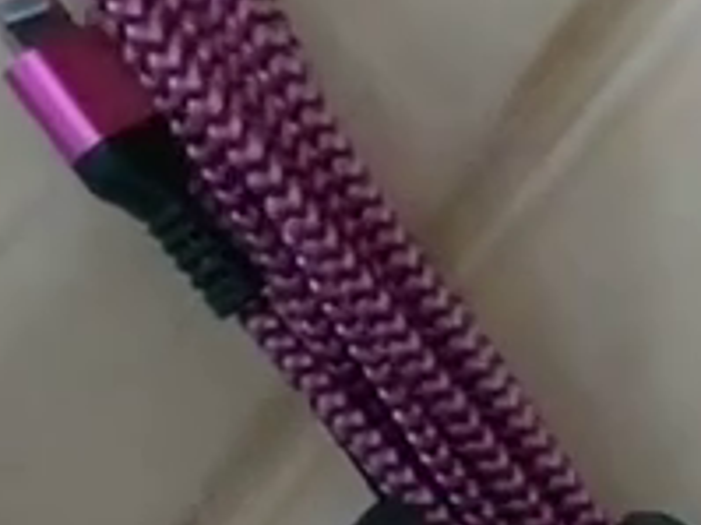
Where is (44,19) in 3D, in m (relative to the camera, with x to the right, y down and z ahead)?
(-0.030, -0.024, 0.118)

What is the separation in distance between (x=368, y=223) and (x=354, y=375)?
0.050 ft

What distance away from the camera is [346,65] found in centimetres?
12.1

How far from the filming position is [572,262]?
0.118 m

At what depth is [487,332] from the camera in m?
0.121

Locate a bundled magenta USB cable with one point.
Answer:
[322, 297]

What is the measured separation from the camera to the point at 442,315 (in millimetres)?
111

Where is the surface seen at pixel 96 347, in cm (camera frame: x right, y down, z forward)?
(-2.8, 1.0, 13.1)

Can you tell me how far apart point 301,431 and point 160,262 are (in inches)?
0.95

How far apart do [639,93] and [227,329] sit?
0.166 feet

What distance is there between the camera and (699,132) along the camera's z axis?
0.114 meters

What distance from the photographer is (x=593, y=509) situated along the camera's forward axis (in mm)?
113

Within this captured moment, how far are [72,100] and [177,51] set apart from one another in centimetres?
1.2

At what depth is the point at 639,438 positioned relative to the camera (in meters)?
0.119

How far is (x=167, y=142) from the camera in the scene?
11.3cm
